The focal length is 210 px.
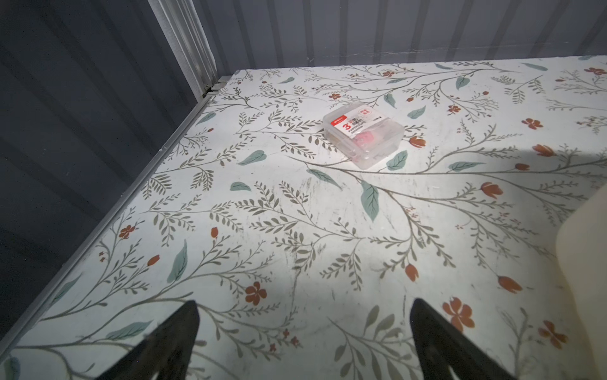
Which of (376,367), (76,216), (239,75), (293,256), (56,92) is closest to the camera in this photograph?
(376,367)

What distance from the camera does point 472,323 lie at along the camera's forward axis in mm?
122

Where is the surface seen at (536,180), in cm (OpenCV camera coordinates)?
(19.1, -0.7, 17.4)

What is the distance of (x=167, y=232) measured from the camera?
0.610 feet

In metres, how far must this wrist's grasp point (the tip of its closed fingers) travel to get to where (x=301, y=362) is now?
0.05

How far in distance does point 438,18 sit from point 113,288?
481 millimetres

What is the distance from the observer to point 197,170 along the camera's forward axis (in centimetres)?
23.2

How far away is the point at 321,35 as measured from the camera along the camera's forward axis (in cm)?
35.2

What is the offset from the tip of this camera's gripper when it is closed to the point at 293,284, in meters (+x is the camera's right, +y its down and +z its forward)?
(-0.007, 0.011, 0.052)

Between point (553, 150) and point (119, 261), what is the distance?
38.6cm

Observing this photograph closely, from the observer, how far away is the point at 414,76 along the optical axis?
299 millimetres

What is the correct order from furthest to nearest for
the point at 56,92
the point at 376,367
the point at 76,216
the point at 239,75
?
the point at 239,75
the point at 76,216
the point at 56,92
the point at 376,367

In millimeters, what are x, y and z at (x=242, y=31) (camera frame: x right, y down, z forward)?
(-106, -257, 370)

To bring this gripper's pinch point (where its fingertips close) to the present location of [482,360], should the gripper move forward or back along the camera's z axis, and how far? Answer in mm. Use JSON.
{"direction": "back", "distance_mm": 33}

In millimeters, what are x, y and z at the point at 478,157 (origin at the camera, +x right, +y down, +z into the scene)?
(162, -28, 197)

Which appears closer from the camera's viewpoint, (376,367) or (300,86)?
(376,367)

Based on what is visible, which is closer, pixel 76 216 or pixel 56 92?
pixel 56 92

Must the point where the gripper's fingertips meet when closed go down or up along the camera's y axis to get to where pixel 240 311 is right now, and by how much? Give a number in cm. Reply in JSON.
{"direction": "down", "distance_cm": 2.5}

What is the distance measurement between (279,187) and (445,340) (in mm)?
156

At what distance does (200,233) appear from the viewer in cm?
18.2

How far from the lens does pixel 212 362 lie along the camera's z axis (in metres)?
0.13

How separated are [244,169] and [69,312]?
0.16 metres

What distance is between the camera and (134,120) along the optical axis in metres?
0.30

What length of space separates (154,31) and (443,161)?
17.10 inches

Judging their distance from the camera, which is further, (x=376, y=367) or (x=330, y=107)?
(x=330, y=107)

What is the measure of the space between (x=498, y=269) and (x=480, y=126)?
0.495 ft

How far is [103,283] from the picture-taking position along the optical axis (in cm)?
16.3
